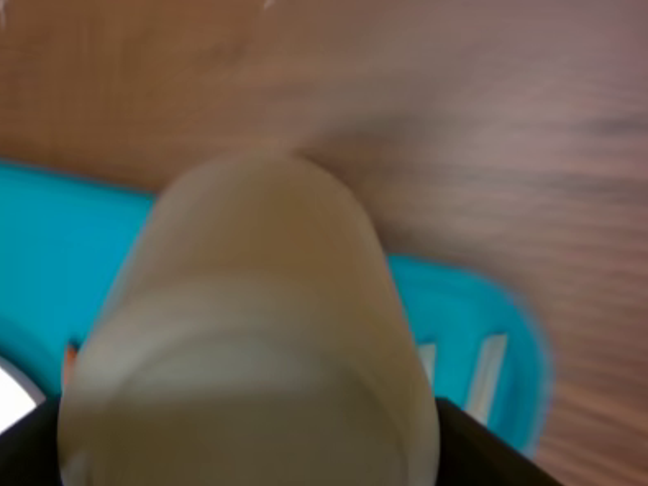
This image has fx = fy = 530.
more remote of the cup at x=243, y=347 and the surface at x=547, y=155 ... The surface at x=547, y=155
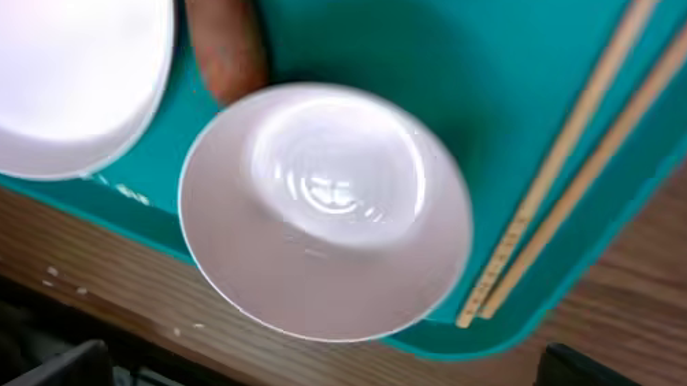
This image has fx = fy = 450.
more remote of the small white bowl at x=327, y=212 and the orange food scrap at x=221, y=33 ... The small white bowl
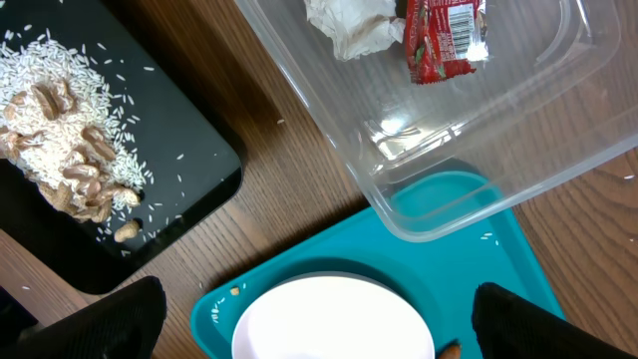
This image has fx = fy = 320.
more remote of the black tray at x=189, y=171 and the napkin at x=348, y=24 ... The black tray
